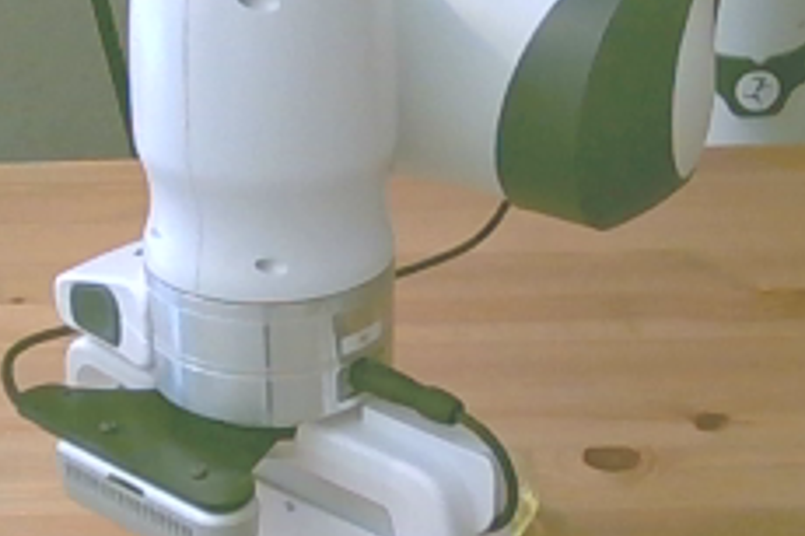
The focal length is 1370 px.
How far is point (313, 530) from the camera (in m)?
0.49
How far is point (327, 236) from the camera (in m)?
0.45
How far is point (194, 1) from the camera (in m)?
0.41
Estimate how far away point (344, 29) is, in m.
0.42
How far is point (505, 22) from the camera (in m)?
0.47
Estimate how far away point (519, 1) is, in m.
0.47
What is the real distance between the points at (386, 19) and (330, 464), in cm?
15.4
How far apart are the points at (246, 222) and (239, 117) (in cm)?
3.7
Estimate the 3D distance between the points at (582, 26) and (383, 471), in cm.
16.4
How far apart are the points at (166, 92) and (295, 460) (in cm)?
14.4
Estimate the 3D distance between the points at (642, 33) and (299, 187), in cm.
12.7
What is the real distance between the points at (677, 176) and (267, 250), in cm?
14.9
